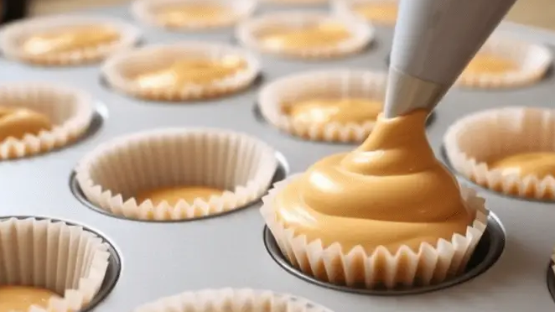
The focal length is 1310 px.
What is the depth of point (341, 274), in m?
0.364
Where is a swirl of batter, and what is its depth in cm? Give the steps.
Location: (379, 194)
Opposite edges: (276, 207), (456, 181)
Span in pixels = √((456 − 276)² + (207 − 181)²) = 182 px
True span ≈ 5.1 cm
Depth = focal length × true span / span in pixels = 1310 × 5.1 / 182 = 36.7 cm
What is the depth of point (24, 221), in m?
0.387
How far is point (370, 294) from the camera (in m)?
0.358
